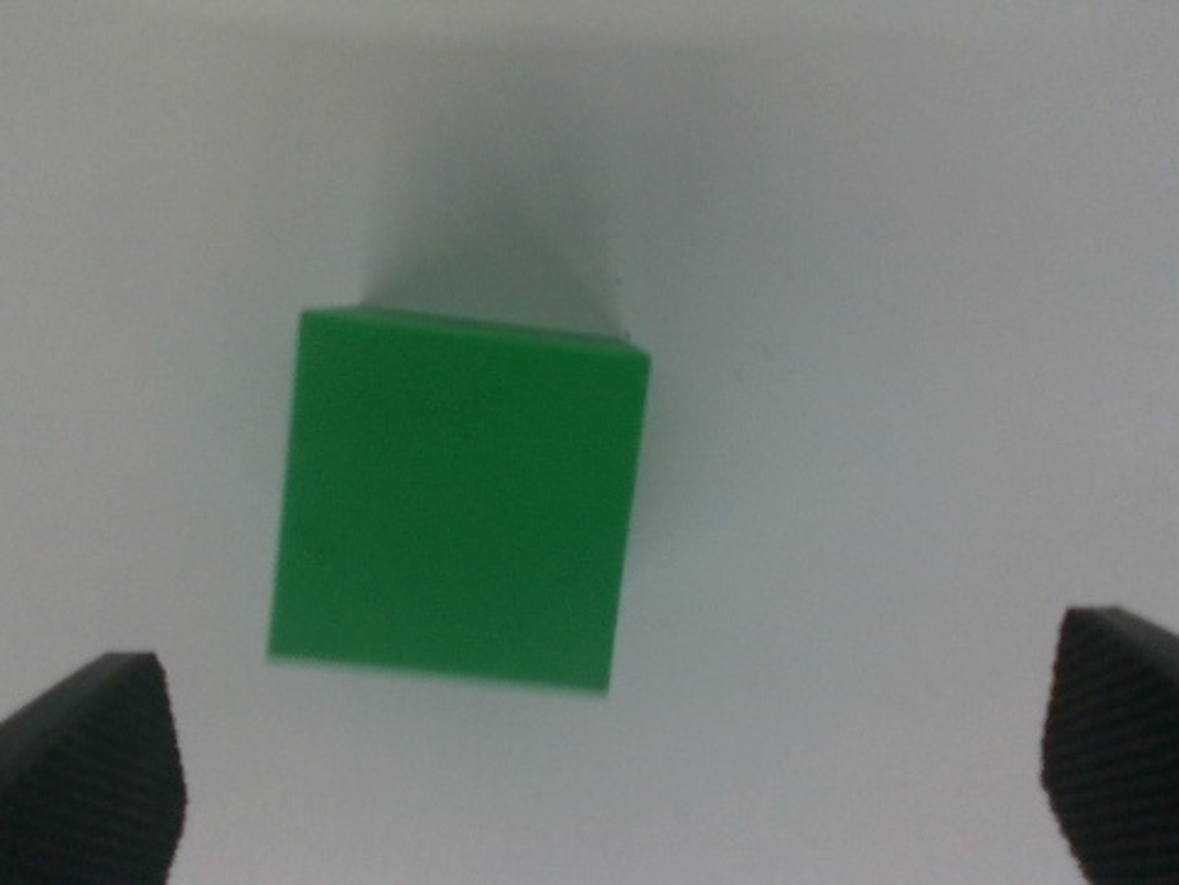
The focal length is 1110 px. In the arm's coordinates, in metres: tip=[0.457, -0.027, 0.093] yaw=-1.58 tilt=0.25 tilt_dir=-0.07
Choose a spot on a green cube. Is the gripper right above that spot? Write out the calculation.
Green cube: at (458, 500)
Spot straight below the gripper: (591, 607)
Gap right in the image: about -0.018 m
Gap up in the image: about 0.017 m
Image right, in the arm's axes = (cos(yaw), sin(yaw)) = (cos(-1.58), sin(-1.58)) = (-0.009, -1.000)
Image up, in the arm's axes = (-sin(yaw), cos(yaw)) = (1.000, -0.009)
Move = gap right * image right + gap up * image up = -0.018 * (-0.009, -1.000) + 0.017 * (1.000, -0.009) = (0.017, 0.018) m
Goal = tip + move = (0.457, -0.027) + (0.017, 0.018) = (0.474, -0.009) m
Distance to move = sqrt(0.017^2 + 0.018^2) = 0.025 m
Lined up (within 0.02 m)? 0.025 >= 0.02, so no
